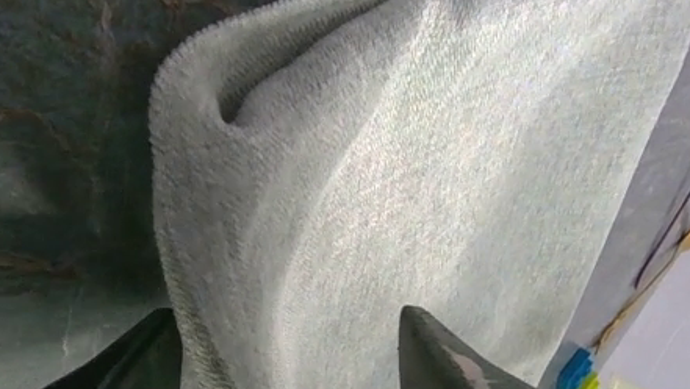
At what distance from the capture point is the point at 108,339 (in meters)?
0.143

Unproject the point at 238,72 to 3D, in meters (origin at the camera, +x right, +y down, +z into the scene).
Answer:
(-0.020, -0.022, 0.125)

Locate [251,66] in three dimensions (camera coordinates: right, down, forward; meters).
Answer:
(-0.018, -0.024, 0.126)

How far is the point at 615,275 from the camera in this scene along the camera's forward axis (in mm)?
518

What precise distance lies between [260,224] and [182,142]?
24 mm

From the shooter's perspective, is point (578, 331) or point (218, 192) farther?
point (578, 331)

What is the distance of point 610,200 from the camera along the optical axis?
29.9 centimetres

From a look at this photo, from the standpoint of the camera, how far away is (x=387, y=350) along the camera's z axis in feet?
0.791

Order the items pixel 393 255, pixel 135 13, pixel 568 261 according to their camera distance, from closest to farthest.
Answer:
pixel 135 13 < pixel 393 255 < pixel 568 261

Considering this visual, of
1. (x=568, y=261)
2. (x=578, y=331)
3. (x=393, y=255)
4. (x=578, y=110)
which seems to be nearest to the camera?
(x=393, y=255)

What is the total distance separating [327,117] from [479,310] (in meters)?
0.168

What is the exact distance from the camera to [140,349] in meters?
0.113

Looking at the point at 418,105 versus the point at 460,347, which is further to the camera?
the point at 418,105

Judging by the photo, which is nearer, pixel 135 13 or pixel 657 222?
pixel 135 13

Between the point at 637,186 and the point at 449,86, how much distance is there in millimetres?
298

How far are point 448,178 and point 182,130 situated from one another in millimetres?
105

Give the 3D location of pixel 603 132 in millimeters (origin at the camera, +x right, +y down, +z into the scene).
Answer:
(98, -23, 267)

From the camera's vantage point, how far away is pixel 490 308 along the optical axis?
0.288m

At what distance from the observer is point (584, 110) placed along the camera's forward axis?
250 millimetres

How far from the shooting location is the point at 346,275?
18.9 centimetres

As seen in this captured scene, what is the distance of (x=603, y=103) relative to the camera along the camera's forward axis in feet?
0.839

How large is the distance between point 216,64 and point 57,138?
30 millimetres
